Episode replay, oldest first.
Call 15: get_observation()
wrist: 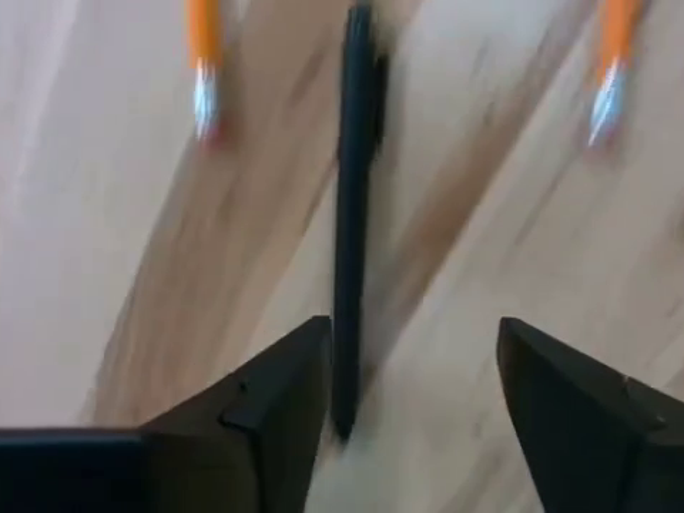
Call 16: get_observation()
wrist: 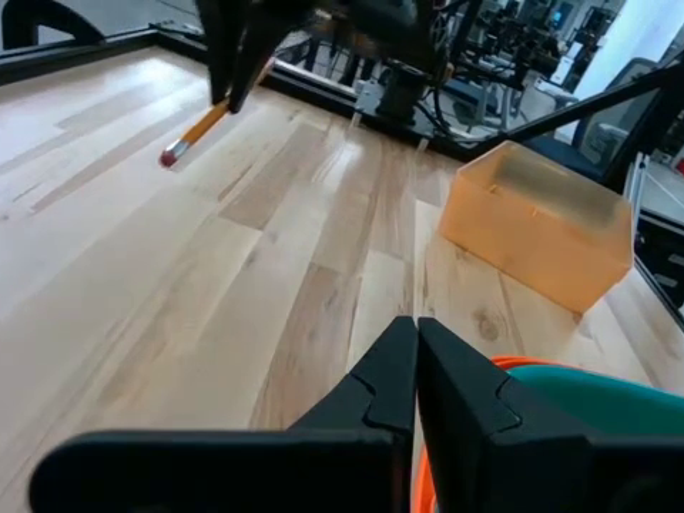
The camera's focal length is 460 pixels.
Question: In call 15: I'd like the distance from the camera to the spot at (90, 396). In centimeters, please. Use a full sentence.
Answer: The spot at (90, 396) lies at roughly 18.2 cm from the camera.

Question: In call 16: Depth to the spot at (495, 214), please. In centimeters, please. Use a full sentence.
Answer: The distance between the lens and the spot at (495, 214) is 43.7 cm.

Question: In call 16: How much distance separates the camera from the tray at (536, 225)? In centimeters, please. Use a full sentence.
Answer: The tray at (536, 225) has a depth from the camera of 42.1 cm.

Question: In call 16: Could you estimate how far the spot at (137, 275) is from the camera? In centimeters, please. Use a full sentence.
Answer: The range from the camera to the spot at (137, 275) is 29.3 cm.

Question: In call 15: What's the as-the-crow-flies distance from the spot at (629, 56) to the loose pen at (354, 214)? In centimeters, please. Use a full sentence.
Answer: distance from the spot at (629, 56) to the loose pen at (354, 214) is roughly 8.9 cm

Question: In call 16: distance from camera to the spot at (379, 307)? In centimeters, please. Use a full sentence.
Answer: Relative to the camera, the spot at (379, 307) sits at a depth of 34.4 cm.

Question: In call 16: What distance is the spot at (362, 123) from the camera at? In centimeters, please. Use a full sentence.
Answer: The image puts the spot at (362, 123) at a depth of 69.7 cm.

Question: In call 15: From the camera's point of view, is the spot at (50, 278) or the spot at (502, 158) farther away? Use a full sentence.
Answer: In terms of distance to the camera, between the spot at (502, 158) and the spot at (50, 278) the larger belongs to the spot at (50, 278).

